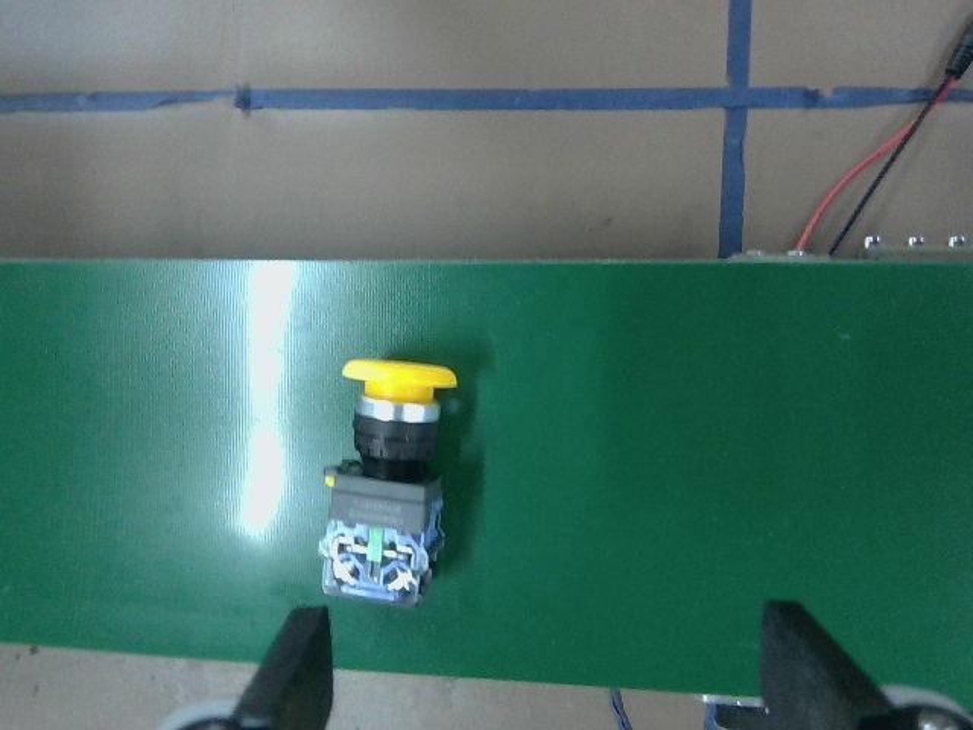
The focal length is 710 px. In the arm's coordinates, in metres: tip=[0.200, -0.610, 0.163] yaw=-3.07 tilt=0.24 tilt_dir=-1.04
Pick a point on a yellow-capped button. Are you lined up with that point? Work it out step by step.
Yellow-capped button: at (397, 380)
Going straight down, the gripper lands at: (553, 551)
Gap right in the picture ≈ -0.051 m
Gap up in the picture ≈ 0.062 m
Picture right, in the arm's axes = (cos(yaw), sin(yaw)) = (cos(-3.07), sin(-3.07)) = (-0.997, -0.072)
Picture up, in the arm's axes = (-sin(yaw), cos(yaw)) = (0.072, -0.997)
Move = gap right · picture right + gap up · picture up = -0.051 · (-0.997, -0.072) + 0.062 · (0.072, -0.997) = (0.055, -0.058) m
New position = tip + move = (0.200, -0.610) + (0.055, -0.058) = (0.255, -0.668) m
Length of the move = √(0.055² + (-0.058)²) = 0.080 m
Lined up (within 0.02 m)? 0.080 ≥ 0.02, so no
